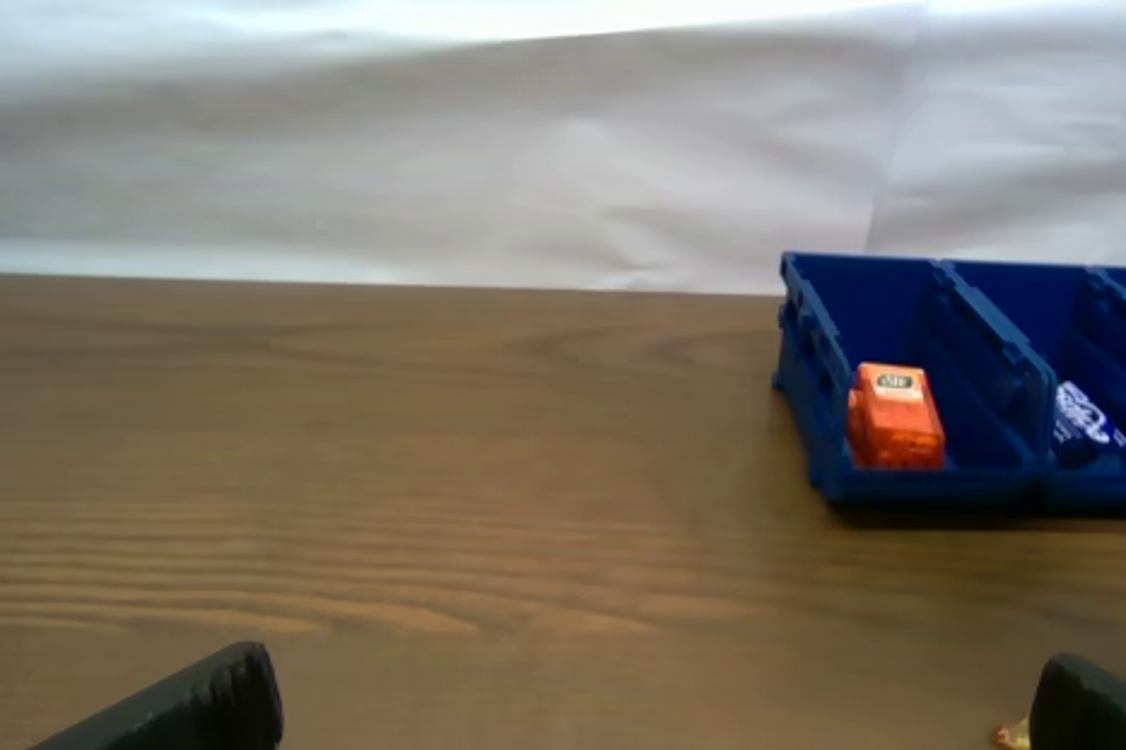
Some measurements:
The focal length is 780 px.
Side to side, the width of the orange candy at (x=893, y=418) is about 1.8 inches.
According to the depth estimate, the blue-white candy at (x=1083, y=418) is 16.6 inches from the camera.
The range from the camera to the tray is 15.9 inches.
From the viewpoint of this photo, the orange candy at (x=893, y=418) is 15.4 inches away.
